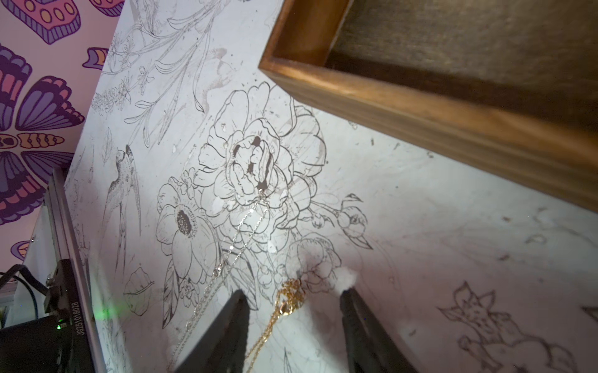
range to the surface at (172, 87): 20.8 centimetres
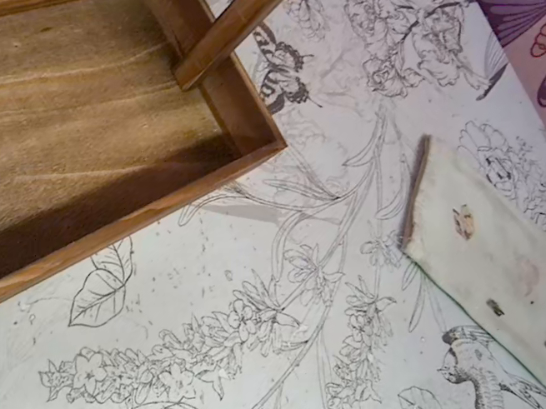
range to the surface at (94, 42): 34.6 centimetres
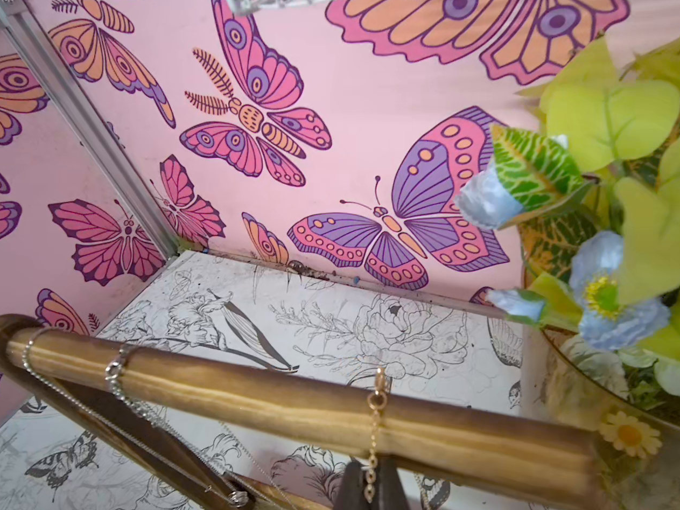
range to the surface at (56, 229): 58.3 centimetres
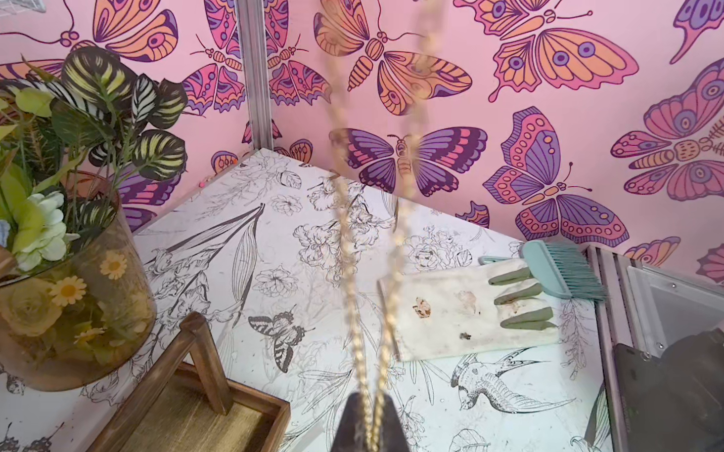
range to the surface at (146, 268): 50.0 centimetres
